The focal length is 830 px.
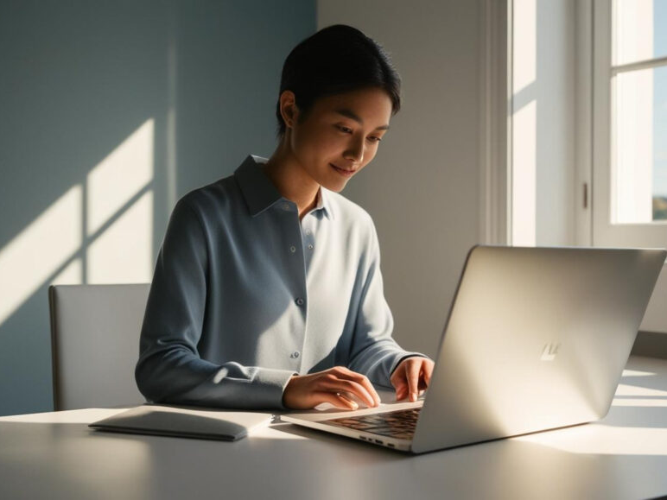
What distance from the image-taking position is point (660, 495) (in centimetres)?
77

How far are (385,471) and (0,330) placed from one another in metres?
1.94

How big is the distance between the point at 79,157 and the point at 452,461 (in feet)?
6.63

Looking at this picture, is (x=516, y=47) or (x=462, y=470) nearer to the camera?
(x=462, y=470)

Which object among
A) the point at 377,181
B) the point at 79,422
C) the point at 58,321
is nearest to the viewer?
the point at 79,422

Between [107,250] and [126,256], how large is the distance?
7cm

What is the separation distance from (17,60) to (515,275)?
2070 millimetres

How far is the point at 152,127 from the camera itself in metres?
2.74

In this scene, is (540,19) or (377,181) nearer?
(540,19)

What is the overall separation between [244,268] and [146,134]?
149 centimetres

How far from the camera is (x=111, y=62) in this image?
2.65 metres

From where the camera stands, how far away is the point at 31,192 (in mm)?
2516

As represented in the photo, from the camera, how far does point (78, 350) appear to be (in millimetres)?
1581

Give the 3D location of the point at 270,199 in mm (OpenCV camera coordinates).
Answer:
(-108, -86, 1419)

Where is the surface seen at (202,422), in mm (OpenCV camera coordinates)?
(-161, 212, 1015)

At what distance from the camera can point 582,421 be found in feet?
3.56

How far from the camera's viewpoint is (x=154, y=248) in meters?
2.77

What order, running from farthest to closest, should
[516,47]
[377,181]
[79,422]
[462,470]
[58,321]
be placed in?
[377,181]
[516,47]
[58,321]
[79,422]
[462,470]

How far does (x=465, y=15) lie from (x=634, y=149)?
2.03 feet

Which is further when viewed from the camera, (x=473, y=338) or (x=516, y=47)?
(x=516, y=47)

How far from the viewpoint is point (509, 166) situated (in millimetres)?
2256

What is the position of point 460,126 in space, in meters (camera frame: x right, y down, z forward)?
(0.37, -0.36, 2.42)

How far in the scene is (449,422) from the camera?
0.91 m
